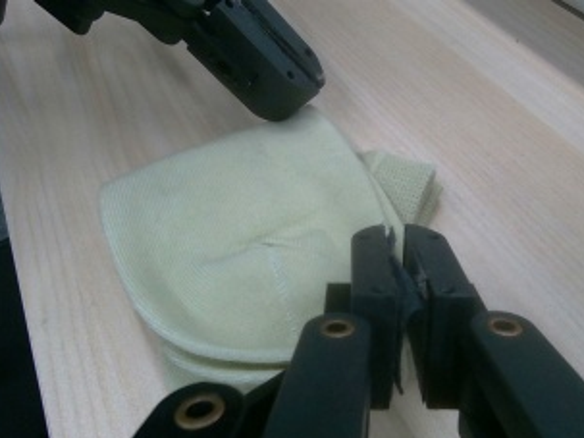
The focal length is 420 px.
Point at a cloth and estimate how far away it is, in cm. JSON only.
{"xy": [232, 220], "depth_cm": 13.1}
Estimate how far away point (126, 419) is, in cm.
11.8
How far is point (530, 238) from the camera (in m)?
0.136
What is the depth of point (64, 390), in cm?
12.3
